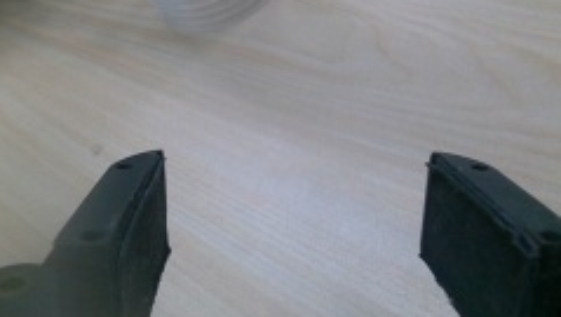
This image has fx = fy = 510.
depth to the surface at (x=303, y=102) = 20.6cm
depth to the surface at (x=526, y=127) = 17.3cm
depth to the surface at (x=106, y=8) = 28.5cm
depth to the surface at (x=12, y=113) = 25.9cm
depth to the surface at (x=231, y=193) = 19.2cm
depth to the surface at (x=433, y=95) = 19.0cm
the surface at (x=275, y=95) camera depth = 21.2cm
